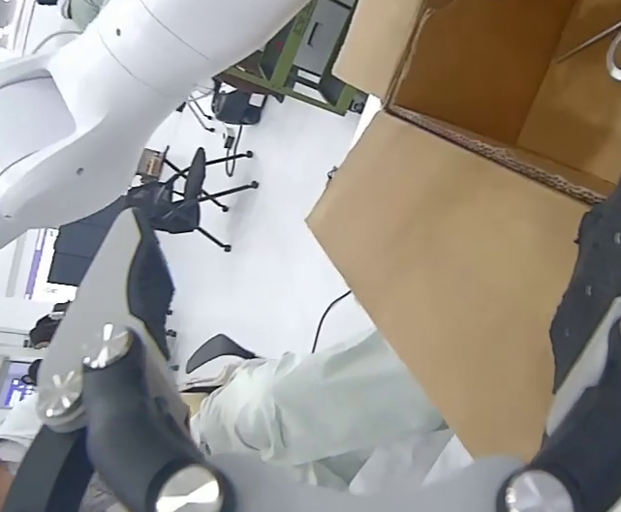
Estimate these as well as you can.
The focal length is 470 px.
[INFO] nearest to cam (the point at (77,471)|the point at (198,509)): the point at (198,509)
